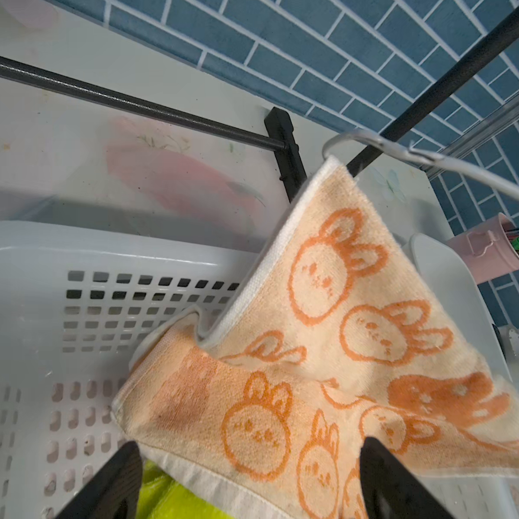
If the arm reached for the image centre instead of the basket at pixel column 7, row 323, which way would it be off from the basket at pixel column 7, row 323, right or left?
right
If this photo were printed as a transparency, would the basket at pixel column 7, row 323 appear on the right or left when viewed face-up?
left
